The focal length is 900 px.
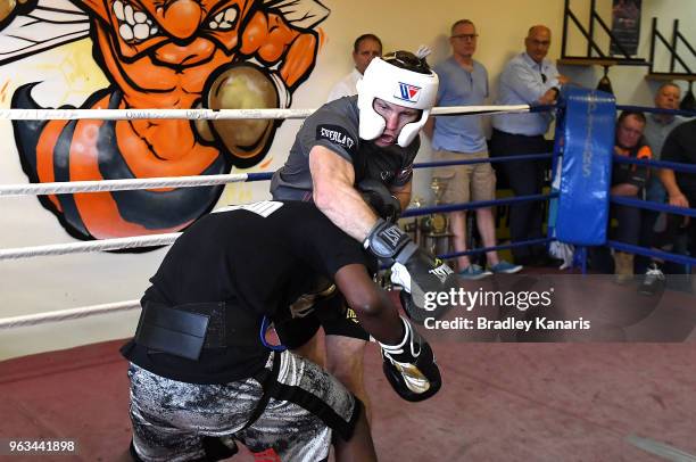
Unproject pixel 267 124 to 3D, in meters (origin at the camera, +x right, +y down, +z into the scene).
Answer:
(-0.47, -0.62, 5.28)

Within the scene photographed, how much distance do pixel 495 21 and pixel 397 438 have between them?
406cm

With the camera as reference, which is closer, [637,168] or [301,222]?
[301,222]

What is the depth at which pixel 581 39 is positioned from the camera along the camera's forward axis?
7.20m

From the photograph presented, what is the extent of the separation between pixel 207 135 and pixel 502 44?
2636 mm

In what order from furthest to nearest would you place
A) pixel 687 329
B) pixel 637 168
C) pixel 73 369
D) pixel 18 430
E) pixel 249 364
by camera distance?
pixel 637 168, pixel 687 329, pixel 73 369, pixel 18 430, pixel 249 364

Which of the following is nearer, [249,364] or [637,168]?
[249,364]

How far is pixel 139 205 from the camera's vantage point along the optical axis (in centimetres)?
482

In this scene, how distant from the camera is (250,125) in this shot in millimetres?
5211

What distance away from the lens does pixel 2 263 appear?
4266 mm

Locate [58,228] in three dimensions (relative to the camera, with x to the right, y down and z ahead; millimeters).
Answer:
(-1464, -14, 4551)

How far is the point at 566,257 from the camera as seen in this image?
6.23 metres

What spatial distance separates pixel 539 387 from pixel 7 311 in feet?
8.33

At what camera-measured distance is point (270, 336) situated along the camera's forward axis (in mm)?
3668

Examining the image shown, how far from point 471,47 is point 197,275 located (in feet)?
14.4

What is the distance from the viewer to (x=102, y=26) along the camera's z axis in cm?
455

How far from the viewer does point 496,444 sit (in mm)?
3320

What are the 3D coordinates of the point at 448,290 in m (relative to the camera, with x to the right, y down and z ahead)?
(0.26, 0.15, 2.32)

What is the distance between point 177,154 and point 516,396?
228 centimetres

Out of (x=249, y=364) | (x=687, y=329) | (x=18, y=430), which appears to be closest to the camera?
(x=249, y=364)

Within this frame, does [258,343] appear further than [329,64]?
No

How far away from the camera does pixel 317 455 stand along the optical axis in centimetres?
210

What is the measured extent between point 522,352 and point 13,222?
257cm
